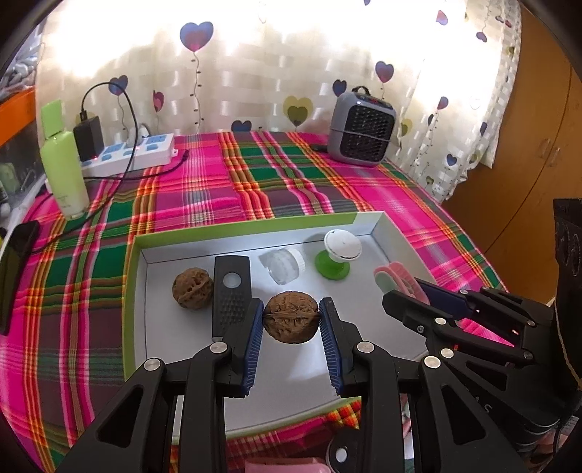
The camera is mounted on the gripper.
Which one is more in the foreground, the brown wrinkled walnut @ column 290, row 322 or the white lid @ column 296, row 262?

brown wrinkled walnut

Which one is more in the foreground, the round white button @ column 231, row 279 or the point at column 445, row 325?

point at column 445, row 325

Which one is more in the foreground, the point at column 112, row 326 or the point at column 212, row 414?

point at column 212, row 414

